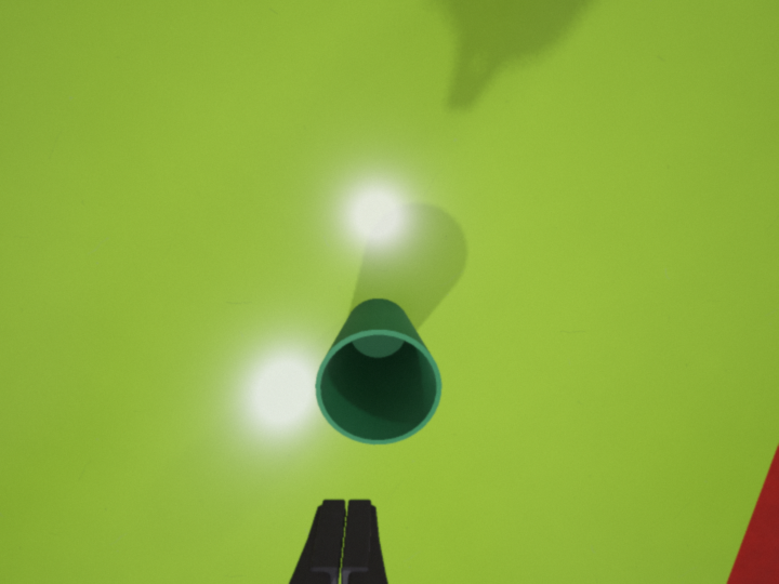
Report the distance the cup at pixel (378,376) lies ahead of the fingertips along the gripper's heading. Roughly is fine. Tell me briefly.
=> Approx. 18 centimeters.
how far is the hand from the spot at pixel (61,171) at the finger tips
Roughly is fine. Tell me briefly.
=> It measures 32 centimeters.
Operator check: the spot at pixel (163,235) left or right of TCP? Tell me briefly.
=> Left, no doubt.
What distance along the pointing axis separates the jaws from the spot at pixel (77,565)? Roughly is fine. Tell me briefly.
=> Something like 21 centimeters.
How far left or right should I steer the arm to line up with the spot at pixel (77,565)? Roughly is fine. Tell me briefly.
=> 26 centimeters to the left, more or less.
in gripper frame, up/down to the spot at pixel (163,235)? Roughly is fine. Tell me briefly.
=> A correction of 5 centimeters up.
Which direction along the image's vertical axis must the gripper shift to point at the spot at pixel (77,565)? Tell me briefly.
=> Camera frame says down.
how far ahead along the gripper direction is the spot at pixel (163,235)
Roughly is fine. Tell me briefly.
=> About 21 centimeters along the axis.
